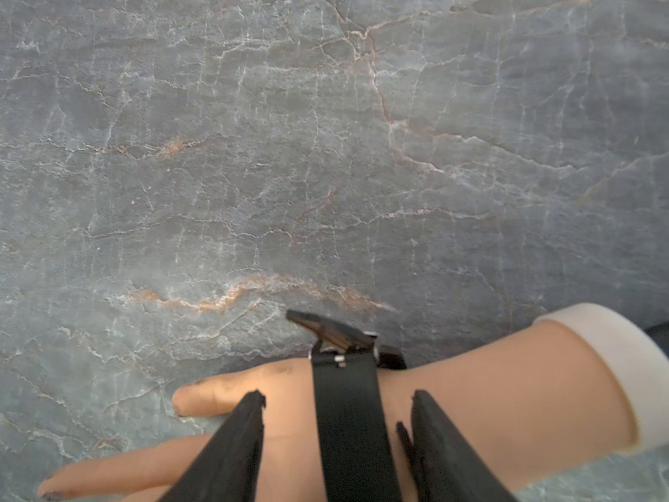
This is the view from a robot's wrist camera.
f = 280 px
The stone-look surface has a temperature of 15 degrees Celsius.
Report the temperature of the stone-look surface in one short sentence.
The stone-look surface is at 15 degrees Celsius.
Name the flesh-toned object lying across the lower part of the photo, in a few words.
A mannequin hand and forearm
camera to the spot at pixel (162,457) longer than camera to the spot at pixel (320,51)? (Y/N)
N.
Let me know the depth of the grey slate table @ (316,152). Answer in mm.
180 mm.
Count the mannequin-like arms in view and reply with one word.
One
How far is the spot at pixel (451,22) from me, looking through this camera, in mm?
176 mm.
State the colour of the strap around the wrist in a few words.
Black
